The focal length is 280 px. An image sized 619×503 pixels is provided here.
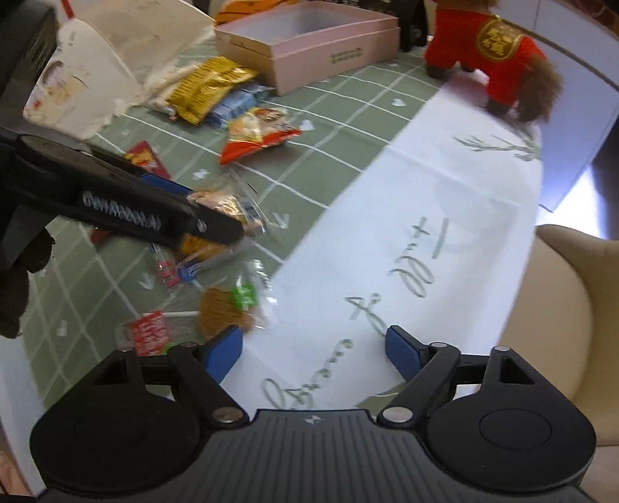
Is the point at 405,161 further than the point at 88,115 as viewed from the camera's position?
No

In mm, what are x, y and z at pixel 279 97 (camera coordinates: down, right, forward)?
(-186, -37, 288)

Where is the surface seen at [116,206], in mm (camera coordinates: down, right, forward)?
(-19, -66, 79)

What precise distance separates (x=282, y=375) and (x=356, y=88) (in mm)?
299

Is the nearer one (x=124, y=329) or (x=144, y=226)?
(x=144, y=226)

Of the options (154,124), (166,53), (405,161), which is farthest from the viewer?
(166,53)

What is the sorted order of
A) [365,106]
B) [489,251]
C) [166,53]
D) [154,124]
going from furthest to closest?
1. [166,53]
2. [154,124]
3. [365,106]
4. [489,251]

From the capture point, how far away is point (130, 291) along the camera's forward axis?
18.5cm

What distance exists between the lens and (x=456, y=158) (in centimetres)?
21.8

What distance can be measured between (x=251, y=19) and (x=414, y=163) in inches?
14.74

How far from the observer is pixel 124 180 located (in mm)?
83

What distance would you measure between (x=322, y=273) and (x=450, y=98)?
264mm

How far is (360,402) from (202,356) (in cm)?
9.2

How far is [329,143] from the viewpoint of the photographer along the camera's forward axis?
0.238 meters

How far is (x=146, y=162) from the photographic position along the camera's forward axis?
25.8cm

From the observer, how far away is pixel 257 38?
1.201 ft

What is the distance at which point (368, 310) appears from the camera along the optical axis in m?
0.166

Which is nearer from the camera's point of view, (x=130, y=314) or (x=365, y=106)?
(x=130, y=314)

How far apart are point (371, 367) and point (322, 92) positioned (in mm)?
283

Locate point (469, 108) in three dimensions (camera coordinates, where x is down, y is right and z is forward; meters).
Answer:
(-0.172, 0.177, 0.257)

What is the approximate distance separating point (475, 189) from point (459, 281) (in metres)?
0.086

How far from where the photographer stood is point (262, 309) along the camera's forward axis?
0.173 meters

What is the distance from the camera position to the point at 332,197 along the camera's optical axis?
20.8cm
